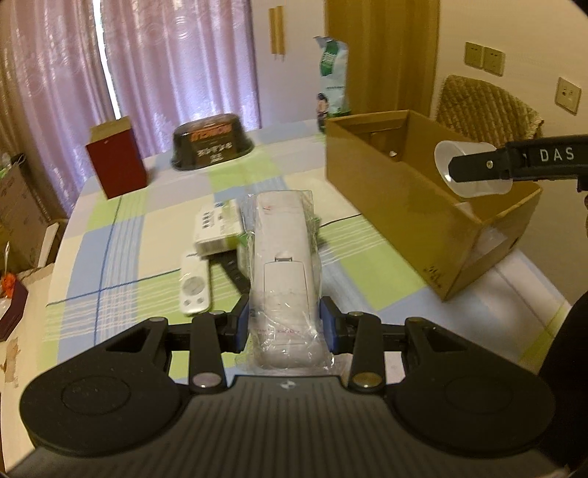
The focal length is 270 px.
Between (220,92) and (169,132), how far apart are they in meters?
0.37

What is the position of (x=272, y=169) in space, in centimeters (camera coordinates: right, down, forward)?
(-3.5, -14.0, 57.9)

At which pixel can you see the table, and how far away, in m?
(121, 235), 0.444 m

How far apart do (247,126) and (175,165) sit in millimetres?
1068

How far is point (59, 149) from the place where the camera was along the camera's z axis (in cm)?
110.4

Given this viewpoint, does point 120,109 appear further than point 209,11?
Yes

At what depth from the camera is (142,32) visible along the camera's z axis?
98.2cm

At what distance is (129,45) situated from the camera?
99.3 centimetres

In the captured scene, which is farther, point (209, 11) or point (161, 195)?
point (209, 11)

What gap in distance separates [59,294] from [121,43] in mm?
1350

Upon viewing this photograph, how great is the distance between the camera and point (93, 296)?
34.0 centimetres

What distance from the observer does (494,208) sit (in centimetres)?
38.3

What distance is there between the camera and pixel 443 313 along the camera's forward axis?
300 millimetres

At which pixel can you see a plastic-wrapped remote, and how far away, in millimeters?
(283, 264), 167 millimeters

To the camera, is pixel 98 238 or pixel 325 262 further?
pixel 98 238

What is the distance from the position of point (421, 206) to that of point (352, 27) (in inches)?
27.13

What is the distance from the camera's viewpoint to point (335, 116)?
0.64m

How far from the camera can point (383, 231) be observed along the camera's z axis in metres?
0.41

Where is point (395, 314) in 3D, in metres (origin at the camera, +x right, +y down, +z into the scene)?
(0.131, 0.098, 0.308)
